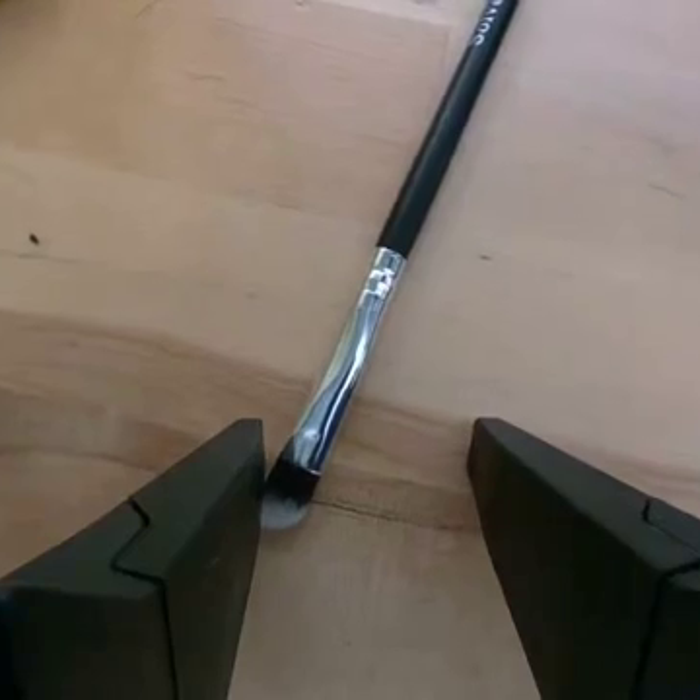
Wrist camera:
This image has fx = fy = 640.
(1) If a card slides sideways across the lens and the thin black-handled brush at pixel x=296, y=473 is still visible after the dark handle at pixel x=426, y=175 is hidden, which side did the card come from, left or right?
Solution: right
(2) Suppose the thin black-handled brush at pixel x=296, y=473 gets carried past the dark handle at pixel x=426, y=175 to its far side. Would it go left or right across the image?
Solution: right
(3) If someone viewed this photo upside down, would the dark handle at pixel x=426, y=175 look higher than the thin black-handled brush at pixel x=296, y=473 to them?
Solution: no
